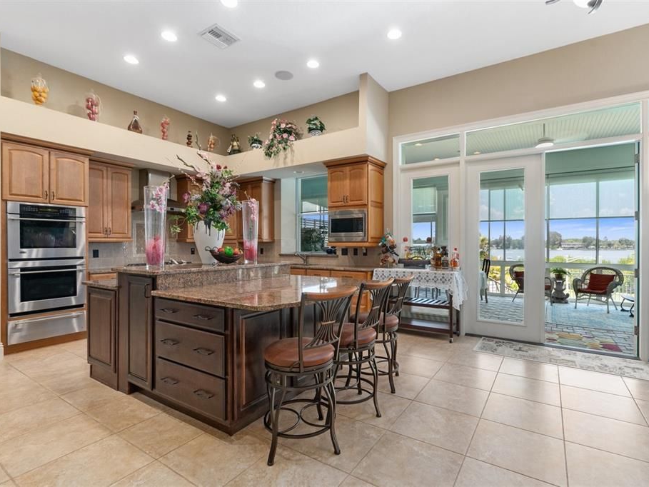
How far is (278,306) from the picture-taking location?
6.12ft

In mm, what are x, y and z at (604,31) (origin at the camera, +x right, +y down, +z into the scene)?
(3088, -2340, 3546)

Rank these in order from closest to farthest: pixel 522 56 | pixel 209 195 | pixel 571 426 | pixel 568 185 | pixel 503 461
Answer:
pixel 503 461, pixel 571 426, pixel 209 195, pixel 522 56, pixel 568 185

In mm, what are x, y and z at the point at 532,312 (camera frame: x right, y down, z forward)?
(2590, 855, 4030)

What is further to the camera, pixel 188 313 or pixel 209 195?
pixel 209 195

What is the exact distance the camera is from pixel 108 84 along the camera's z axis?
202 inches

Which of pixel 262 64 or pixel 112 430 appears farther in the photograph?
pixel 262 64

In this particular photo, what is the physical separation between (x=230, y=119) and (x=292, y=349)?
18.8ft

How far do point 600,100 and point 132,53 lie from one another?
5589mm

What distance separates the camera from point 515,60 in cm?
415

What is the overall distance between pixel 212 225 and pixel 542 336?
13.2 feet

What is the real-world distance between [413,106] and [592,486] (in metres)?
4.69

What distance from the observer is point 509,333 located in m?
4.18

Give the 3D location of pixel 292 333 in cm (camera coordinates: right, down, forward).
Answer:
(-24, 69, 255)

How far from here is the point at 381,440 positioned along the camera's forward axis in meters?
2.06

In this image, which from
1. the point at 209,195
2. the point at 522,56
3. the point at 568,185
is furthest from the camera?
the point at 568,185

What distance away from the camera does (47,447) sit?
209 centimetres

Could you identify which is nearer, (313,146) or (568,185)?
(313,146)

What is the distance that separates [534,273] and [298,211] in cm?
423

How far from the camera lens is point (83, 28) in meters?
3.84

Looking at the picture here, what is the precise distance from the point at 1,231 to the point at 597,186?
977 cm

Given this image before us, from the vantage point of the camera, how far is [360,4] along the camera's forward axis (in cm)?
330

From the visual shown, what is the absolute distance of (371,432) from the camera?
2.16 m
